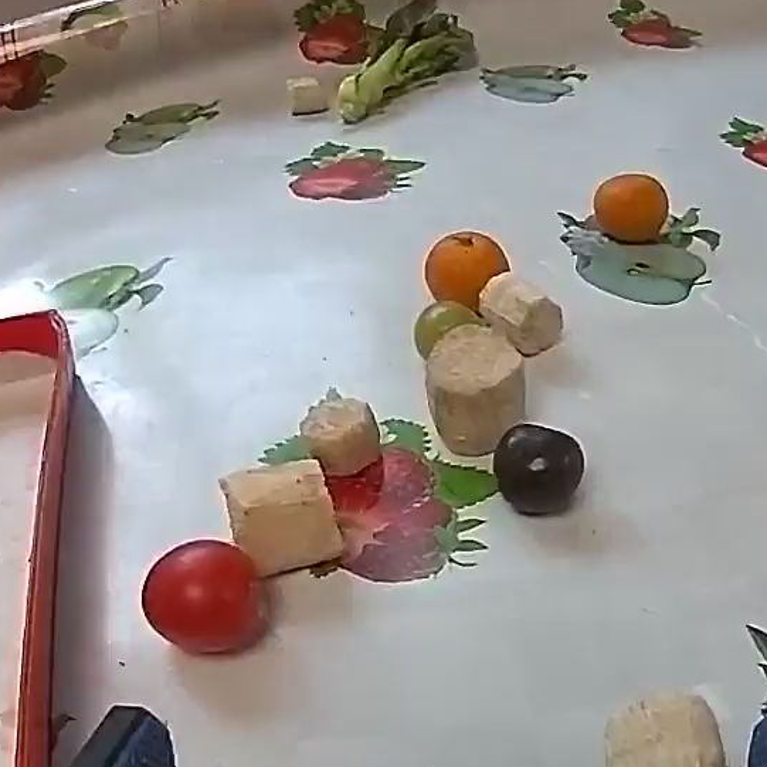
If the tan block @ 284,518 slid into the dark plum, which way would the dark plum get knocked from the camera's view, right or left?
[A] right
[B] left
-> [A]
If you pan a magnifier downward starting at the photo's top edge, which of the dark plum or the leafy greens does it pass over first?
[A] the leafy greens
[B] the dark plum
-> [A]
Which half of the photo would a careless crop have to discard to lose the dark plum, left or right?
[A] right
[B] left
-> [A]
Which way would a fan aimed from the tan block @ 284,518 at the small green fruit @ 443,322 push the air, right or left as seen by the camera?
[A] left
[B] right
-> [B]
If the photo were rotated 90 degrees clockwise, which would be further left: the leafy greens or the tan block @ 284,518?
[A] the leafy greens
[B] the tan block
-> [B]
